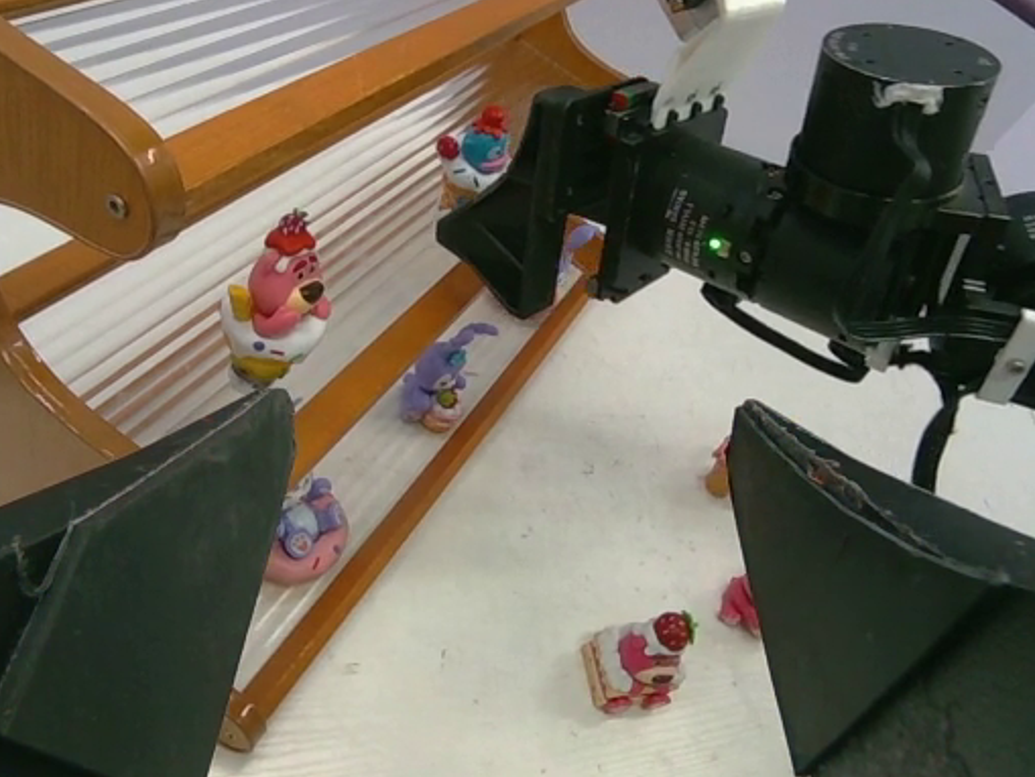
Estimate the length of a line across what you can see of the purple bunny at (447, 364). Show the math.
Actual span ≈ 8.6 cm
Edges: (402, 417), (484, 324)
Span in pixels = √((484 − 402)² + (417 − 324)²) = 124 px
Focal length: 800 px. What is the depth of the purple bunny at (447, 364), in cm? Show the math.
Distance = focal length × actual span / span in pixels = 800 × 8.6 / 124 = 55.5 cm
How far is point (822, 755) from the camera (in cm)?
9.9
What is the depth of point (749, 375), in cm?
73.6
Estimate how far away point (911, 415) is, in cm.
80.1
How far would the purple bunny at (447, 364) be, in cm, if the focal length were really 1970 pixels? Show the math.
Distance = focal length × actual span / span in pixels = 1970 × 8.6 / 124 = 136.6 cm
